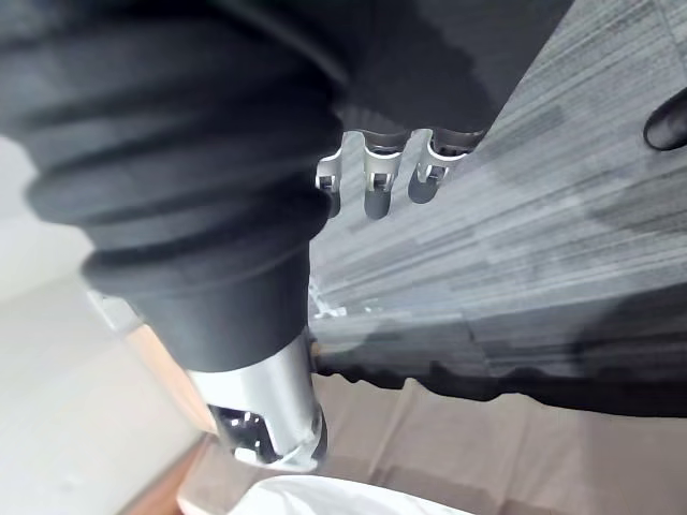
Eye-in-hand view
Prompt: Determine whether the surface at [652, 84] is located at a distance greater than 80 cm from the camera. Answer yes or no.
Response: no

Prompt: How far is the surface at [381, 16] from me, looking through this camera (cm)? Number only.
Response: 6.2

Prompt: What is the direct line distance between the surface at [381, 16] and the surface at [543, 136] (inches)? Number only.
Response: 23.0

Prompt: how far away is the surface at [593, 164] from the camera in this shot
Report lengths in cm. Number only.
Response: 50.5

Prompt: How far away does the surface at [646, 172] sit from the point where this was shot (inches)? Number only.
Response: 18.7

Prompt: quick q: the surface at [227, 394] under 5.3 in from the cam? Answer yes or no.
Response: yes

